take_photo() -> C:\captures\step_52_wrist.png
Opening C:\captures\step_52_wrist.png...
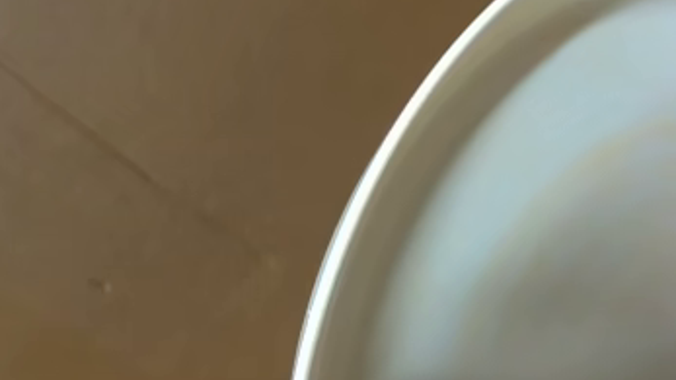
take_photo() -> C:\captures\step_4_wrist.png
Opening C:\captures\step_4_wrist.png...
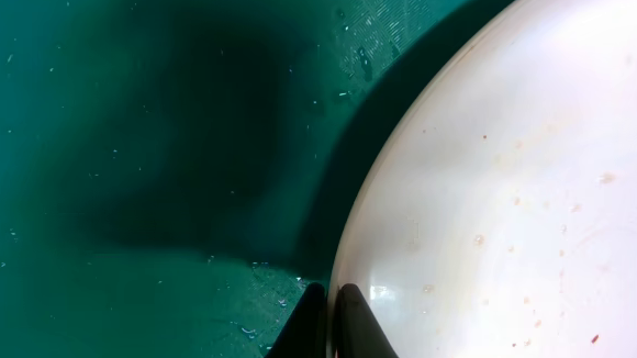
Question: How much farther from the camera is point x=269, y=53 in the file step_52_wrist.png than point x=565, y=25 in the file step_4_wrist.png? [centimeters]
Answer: 41.7 centimeters.

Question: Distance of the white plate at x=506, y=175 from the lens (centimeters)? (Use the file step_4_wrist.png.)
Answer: 9.8 centimeters.

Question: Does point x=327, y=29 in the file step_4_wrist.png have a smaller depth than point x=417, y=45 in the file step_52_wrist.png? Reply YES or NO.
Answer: YES.

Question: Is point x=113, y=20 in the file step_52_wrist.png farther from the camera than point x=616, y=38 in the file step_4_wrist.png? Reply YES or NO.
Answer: YES.

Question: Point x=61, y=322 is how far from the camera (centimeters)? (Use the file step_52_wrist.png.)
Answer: 53.0 centimeters.

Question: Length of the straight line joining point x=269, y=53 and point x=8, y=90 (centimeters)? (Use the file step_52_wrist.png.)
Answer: 19.9 centimeters.

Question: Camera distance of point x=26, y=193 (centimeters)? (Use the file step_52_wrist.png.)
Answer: 48.1 centimeters.

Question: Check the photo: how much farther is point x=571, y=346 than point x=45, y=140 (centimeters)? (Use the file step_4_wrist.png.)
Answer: 3.2 centimeters.

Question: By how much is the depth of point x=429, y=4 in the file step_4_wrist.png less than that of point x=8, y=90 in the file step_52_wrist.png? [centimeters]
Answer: 36.4 centimeters.

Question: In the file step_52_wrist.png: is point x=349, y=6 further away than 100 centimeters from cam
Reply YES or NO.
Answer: NO.

